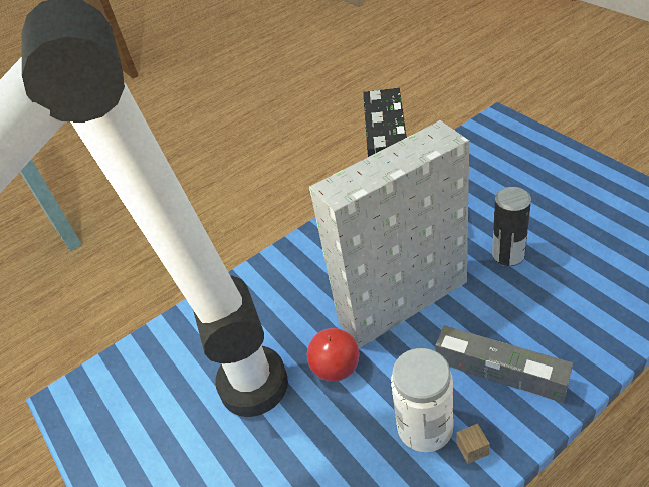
How far does the box located at column 396, row 230 lie from the point of view of this shot, in cm?
Approximately 85.1 cm.
which is deeper the cube located at column 472, row 443 or the can located at column 510, row 225
The can.
How far back from the lens is point column 362, row 371, in cm?
Approximately 94.3 cm.
Which has the larger depth value, point column 483, row 236 or point column 52, row 111?
Point column 483, row 236.
Depth to point column 102, row 296, please. [cm]
Approximately 224.8 cm.
Estimate the extra distance from the camera to point column 402, row 88 compared with point column 265, row 405. [cm]
Approximately 197.6 cm.
Tell me the distance between the camera and point column 237, row 312. [cm]
Approximately 79.6 cm.
Estimate the distance that separates the can located at column 510, row 225 and point column 402, row 88. [cm]
Approximately 203.1 cm.
